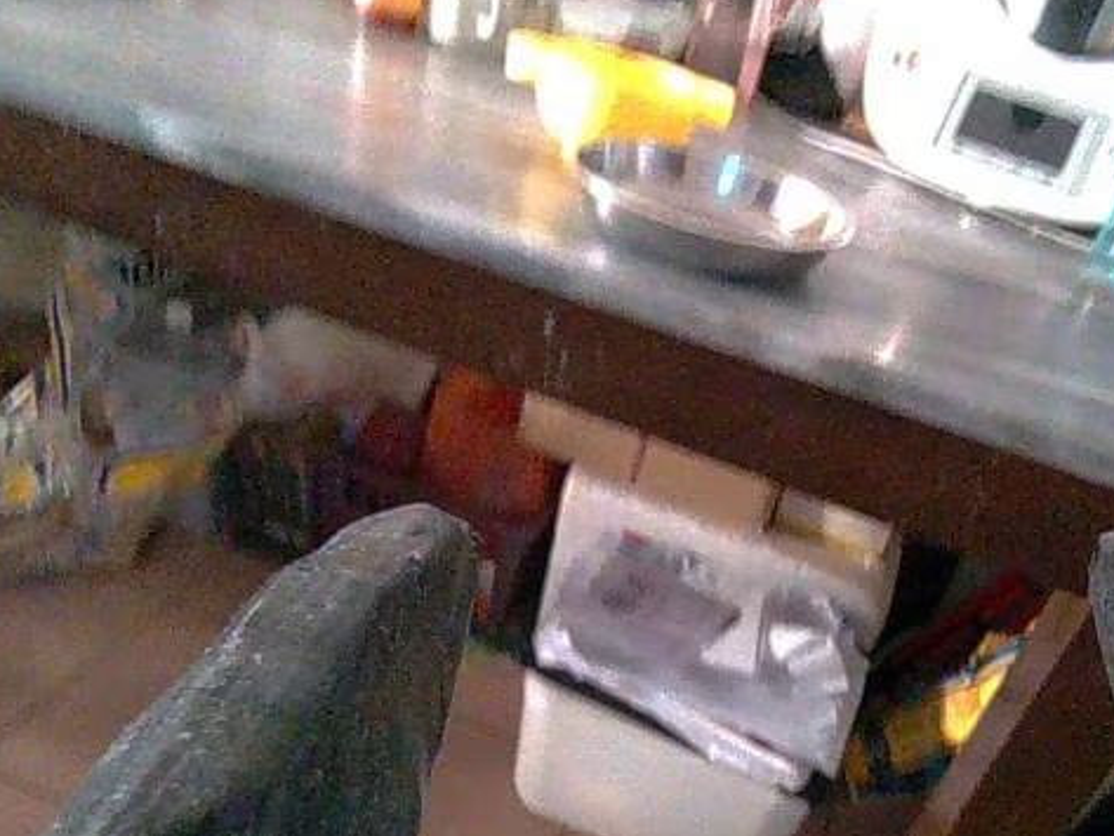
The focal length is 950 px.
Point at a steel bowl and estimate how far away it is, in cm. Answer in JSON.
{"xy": [745, 213], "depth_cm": 55.3}
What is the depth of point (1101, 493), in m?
0.464
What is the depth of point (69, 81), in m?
0.496
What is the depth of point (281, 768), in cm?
6.0
